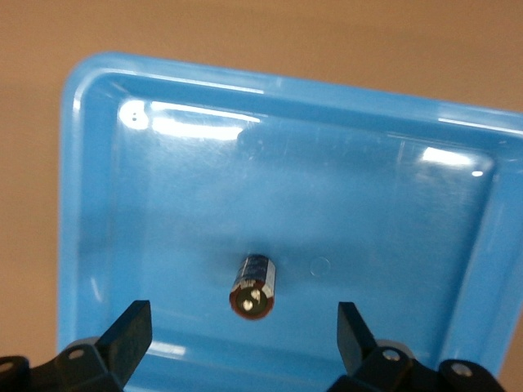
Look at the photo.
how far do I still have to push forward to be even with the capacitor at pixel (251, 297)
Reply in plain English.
Depth-wise, along the approach, the capacitor at pixel (251, 297) lies in front of the fingers by 4.3 cm.
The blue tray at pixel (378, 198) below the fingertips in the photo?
No.
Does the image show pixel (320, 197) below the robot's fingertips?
No.
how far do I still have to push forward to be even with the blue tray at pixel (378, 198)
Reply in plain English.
Depth-wise, along the approach, the blue tray at pixel (378, 198) lies in front of the fingers by 8.0 cm.
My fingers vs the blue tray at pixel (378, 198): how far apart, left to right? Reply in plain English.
I need to move sideways to line up with the blue tray at pixel (378, 198), and the move is 9.7 cm to the right.
